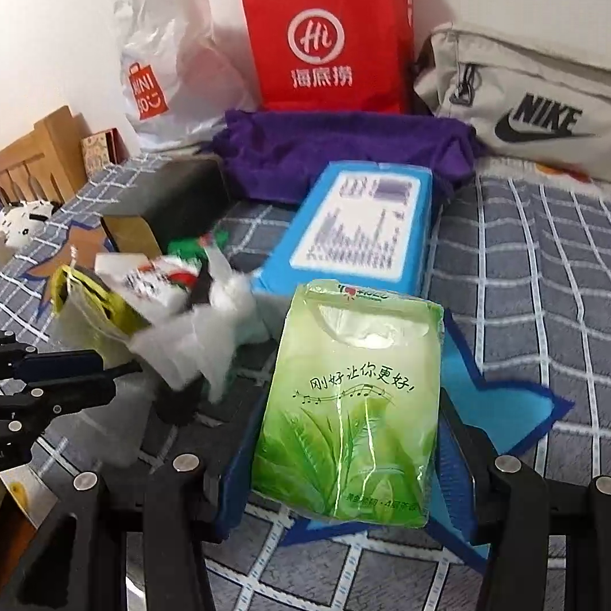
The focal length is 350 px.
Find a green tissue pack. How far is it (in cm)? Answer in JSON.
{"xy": [351, 417], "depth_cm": 9.6}
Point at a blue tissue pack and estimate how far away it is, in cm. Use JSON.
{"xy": [360, 225], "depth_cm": 21.8}
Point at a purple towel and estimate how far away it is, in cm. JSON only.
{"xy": [274, 153], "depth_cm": 42.1}
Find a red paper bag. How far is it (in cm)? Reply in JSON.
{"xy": [332, 28], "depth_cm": 37.3}
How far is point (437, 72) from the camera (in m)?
0.399
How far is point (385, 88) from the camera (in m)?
0.424
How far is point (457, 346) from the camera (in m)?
0.218
